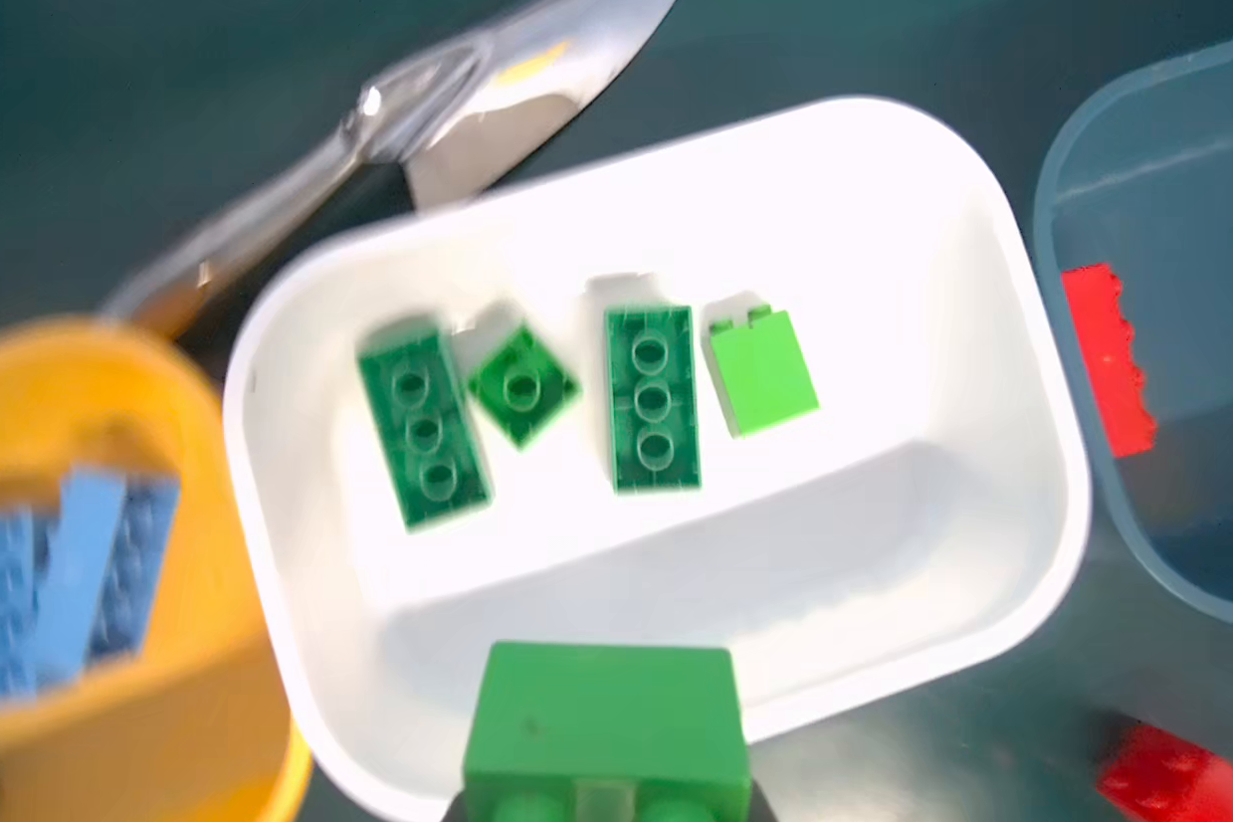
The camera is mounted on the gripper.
**Check this for me: is the small green lego seen at (x=759, y=365) wider than 2 cm? (yes/no)**
yes

**Would the green brick seen at (x=646, y=336) turn out narrow enough for fingers spreading to 6 cm? (yes/no)**
yes

**How should the small green lego seen at (x=759, y=365) be displaced, using the camera's left/right, up/down and forward/back directions, so that it sits where the green brick seen at (x=646, y=336) is?**
4.2 cm to the left, 1.0 cm up, 0.2 cm back

